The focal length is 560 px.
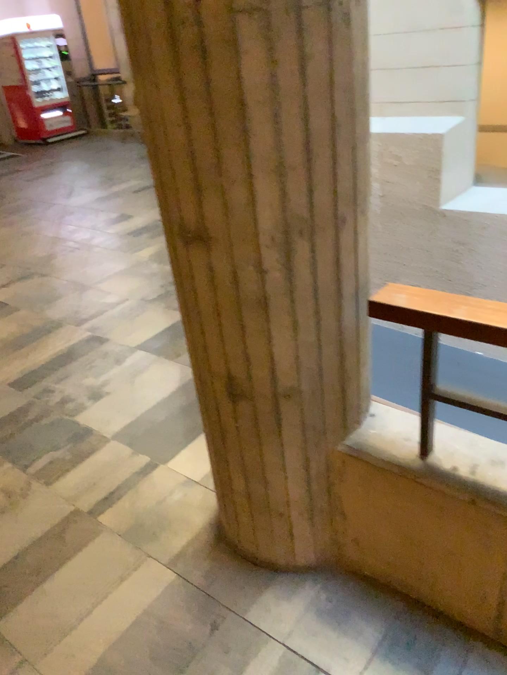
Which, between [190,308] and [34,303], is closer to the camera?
[190,308]

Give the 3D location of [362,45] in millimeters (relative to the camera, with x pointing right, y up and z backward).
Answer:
(240, 626, -1229)

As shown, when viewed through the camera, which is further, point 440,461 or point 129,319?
point 129,319

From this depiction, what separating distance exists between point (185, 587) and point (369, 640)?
571 mm

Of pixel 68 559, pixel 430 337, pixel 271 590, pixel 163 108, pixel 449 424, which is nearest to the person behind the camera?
pixel 163 108

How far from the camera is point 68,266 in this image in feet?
14.6

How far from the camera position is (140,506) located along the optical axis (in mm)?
2068

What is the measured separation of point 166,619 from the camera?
1654 millimetres

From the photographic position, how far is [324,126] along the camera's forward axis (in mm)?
1149

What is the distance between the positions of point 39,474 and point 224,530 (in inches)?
35.6

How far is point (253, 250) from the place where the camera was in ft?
4.09

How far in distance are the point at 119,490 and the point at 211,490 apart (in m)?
0.38

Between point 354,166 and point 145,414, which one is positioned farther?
point 145,414

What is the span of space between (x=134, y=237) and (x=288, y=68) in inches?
159

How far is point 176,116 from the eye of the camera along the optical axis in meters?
1.15

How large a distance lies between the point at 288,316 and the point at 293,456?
44cm

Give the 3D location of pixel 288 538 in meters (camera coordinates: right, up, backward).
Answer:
(0.11, -0.63, -1.71)

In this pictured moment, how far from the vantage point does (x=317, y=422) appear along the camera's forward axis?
4.91ft

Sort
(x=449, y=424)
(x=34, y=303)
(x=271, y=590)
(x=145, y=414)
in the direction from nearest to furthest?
(x=449, y=424) → (x=271, y=590) → (x=145, y=414) → (x=34, y=303)

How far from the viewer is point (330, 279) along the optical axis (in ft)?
4.36

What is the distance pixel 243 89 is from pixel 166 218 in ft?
1.25

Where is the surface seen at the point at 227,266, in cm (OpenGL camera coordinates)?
(-6, 15, -128)

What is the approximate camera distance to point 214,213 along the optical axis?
123cm
